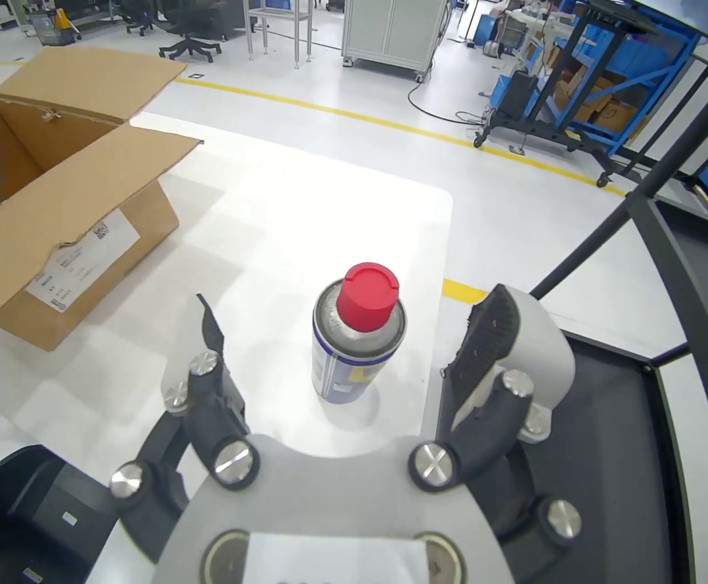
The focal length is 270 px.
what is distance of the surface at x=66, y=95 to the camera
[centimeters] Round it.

31 cm

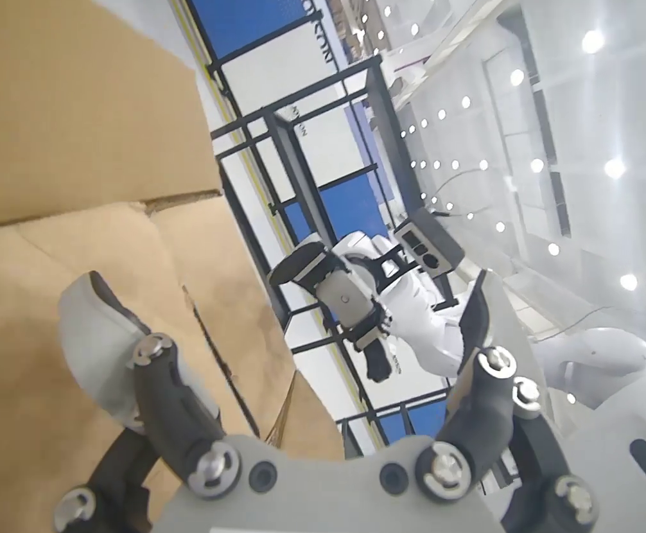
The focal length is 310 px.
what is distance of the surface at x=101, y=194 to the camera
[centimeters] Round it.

17 cm

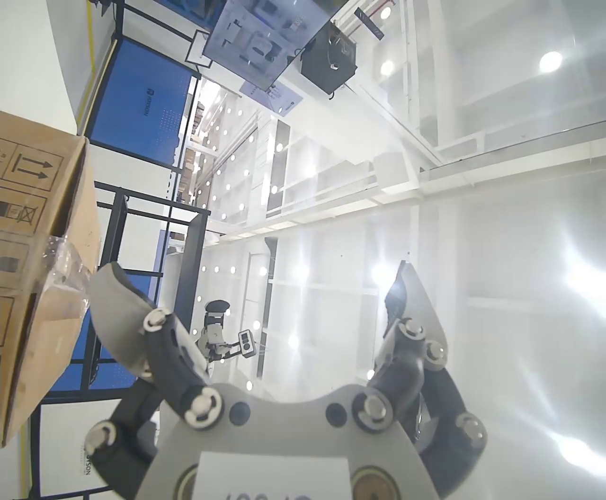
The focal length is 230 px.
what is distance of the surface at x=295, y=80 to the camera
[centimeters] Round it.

334 cm

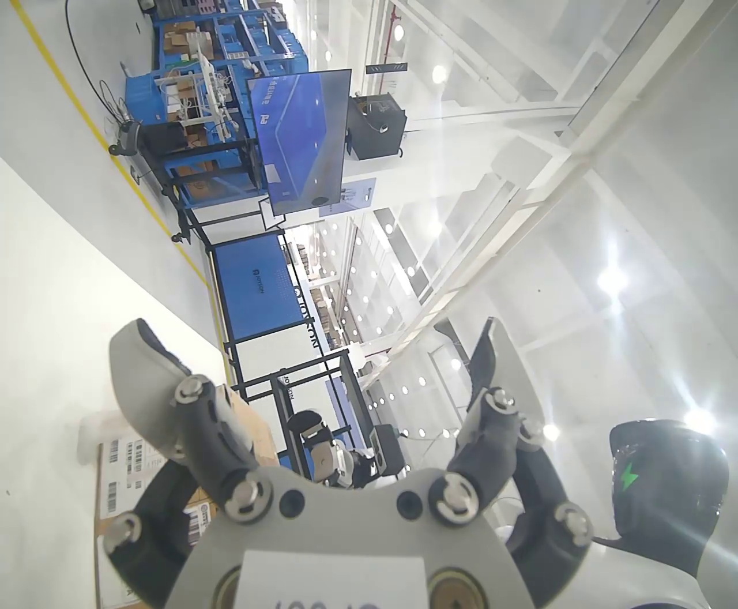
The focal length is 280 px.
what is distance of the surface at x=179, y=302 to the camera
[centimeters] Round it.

246 cm

